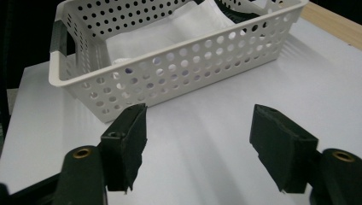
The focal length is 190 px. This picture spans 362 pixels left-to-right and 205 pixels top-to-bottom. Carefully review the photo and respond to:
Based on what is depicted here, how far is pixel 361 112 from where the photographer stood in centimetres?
21.1

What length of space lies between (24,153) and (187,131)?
20.1 centimetres

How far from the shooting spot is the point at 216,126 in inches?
8.68

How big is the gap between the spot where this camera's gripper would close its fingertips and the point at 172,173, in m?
0.105

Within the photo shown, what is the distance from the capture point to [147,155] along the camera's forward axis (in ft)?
0.681

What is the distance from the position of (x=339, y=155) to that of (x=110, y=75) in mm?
180

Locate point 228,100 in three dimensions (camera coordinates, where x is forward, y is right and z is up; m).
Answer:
(0.242, 0.062, 0.003)

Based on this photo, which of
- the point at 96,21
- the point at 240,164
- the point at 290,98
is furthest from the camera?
the point at 96,21

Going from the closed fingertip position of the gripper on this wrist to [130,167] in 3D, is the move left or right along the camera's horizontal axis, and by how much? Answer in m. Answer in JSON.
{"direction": "left", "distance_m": 0.029}

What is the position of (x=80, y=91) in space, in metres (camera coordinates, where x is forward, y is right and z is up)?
(0.185, -0.100, 0.010)

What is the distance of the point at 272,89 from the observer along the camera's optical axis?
0.247 m

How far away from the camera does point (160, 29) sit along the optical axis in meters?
0.354

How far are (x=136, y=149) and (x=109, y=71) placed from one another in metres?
0.120

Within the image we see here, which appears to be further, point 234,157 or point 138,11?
point 138,11

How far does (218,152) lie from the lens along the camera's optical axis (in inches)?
7.88

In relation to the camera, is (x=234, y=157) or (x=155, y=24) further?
(x=155, y=24)

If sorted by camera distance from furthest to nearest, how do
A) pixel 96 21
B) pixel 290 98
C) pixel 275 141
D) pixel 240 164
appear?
pixel 96 21 → pixel 290 98 → pixel 240 164 → pixel 275 141

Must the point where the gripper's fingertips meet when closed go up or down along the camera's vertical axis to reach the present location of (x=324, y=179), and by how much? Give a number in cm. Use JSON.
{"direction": "down", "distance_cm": 1.8}

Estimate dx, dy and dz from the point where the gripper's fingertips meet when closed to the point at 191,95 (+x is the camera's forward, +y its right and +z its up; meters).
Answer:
(0.142, 0.006, 0.016)

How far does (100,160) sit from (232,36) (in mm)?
200

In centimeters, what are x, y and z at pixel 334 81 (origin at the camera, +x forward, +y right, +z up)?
(24.3, 20.3, 2.7)

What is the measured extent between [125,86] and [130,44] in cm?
16.2

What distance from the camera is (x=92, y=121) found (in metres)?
0.245

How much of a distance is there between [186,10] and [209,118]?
0.239 m

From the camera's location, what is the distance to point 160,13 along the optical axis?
1.161 feet

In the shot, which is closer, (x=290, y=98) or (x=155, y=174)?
(x=155, y=174)

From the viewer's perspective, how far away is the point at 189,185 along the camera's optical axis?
0.183m
